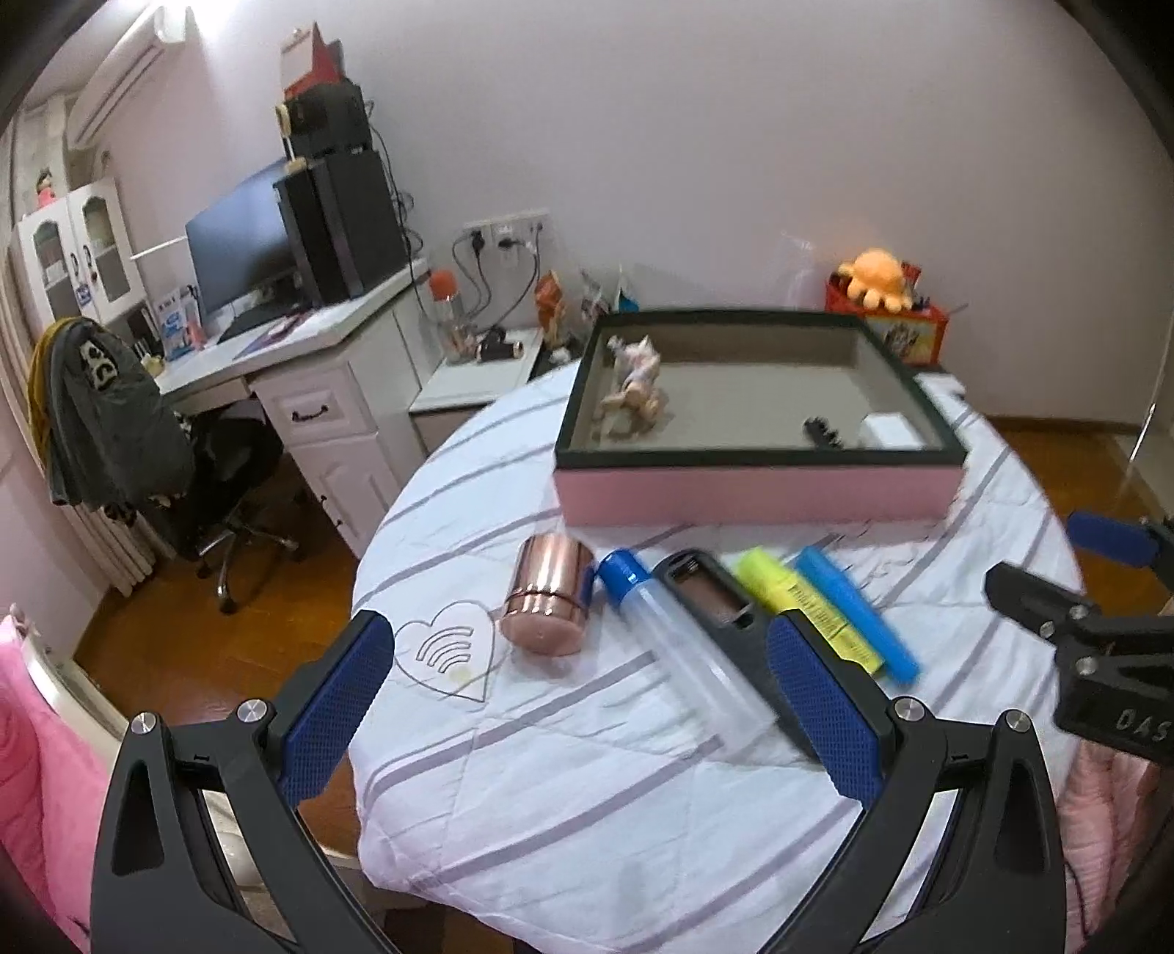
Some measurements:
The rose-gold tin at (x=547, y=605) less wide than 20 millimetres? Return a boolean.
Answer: false
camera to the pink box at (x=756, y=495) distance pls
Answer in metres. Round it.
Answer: approximately 0.26 metres
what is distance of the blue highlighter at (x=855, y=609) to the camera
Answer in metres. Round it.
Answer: approximately 0.20 metres
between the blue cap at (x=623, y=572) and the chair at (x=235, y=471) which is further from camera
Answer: the chair
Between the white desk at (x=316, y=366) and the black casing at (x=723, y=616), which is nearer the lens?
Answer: the black casing
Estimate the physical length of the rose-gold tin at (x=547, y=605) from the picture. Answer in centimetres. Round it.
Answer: approximately 7 centimetres
